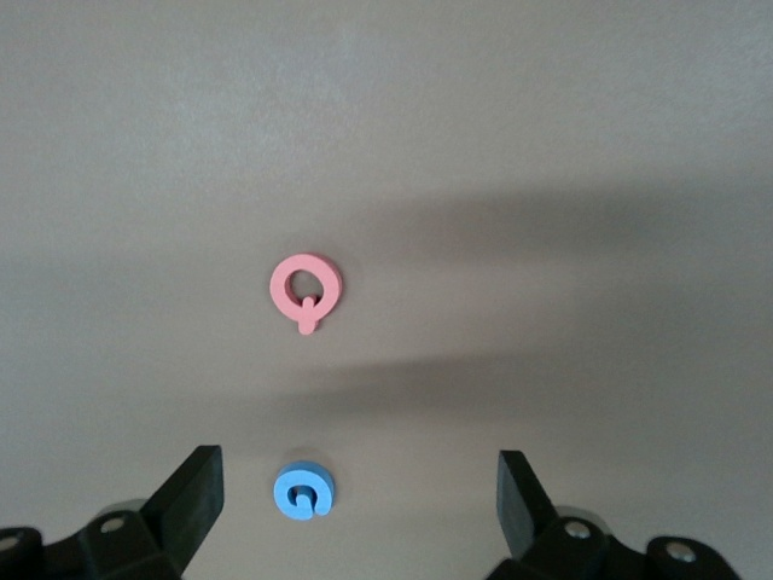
### Move the end effector until it points at the pink letter at (307, 290) — how far in each direction, sideways and vertical in cm? Use a full sentence.
Aiming the tool tip at the pink letter at (307, 290) without moving forward requires 3.0cm left and 5.9cm up.

### Gripper-to-small blue round letter at (302, 493) alignment offset, please. Measure in cm. Use a full sentence.
Before approaching the small blue round letter at (302, 493), the arm must first move 3.7cm left and 5.2cm down.

### Looking down the gripper's axis, how far ahead of the tips is the small blue round letter at (302, 493) in cm? Use a full sentence.
Moving straight along its axis, the tool tip reaches the level of the small blue round letter at (302, 493) after 8.3cm.

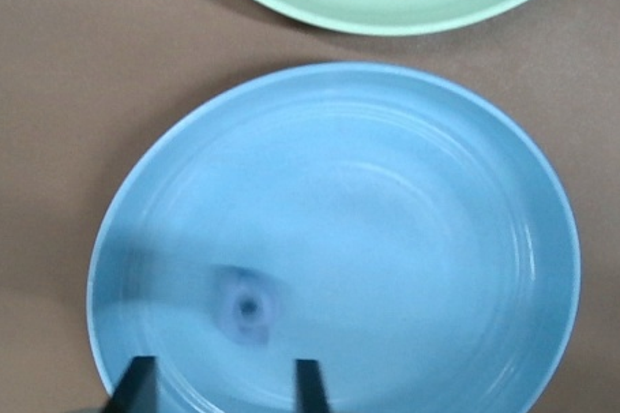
### Move the end effector until it points at the blue plate at (431, 278) — how far in each direction, sideways and vertical in cm? Use a full sentence.
Aiming the tool tip at the blue plate at (431, 278) without moving forward requires 8.7cm right and 2.3cm up.

### Looking down the gripper's axis, how far ahead of the tips is the blue plate at (431, 278) in cm? Use a full sentence.
Moving straight along its axis, the tool tip reaches the level of the blue plate at (431, 278) after 7.0cm.

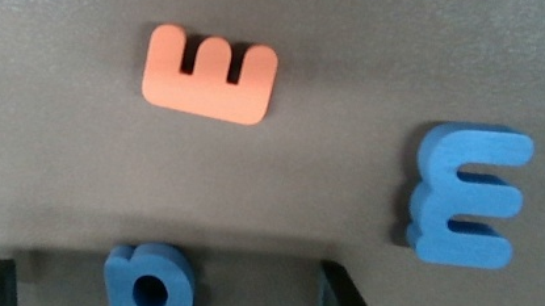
### Move the end effector until it points at the orange letter at (210, 76) — how far in each direction, sideways and vertical in cm? Use a full sentence.
Aiming the tool tip at the orange letter at (210, 76) without moving forward requires 1.3cm right and 7.0cm up.

